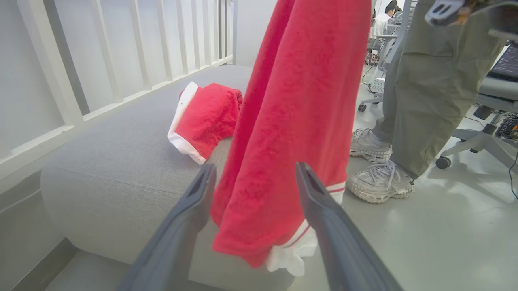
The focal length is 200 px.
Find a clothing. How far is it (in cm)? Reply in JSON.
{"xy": [445, 55], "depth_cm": 52.3}
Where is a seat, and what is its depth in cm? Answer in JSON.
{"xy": [475, 142], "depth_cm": 102.7}
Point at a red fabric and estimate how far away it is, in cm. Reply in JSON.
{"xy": [209, 117], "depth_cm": 38.6}
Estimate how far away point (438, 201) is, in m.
0.820
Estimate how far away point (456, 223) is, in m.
0.727
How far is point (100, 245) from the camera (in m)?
0.418
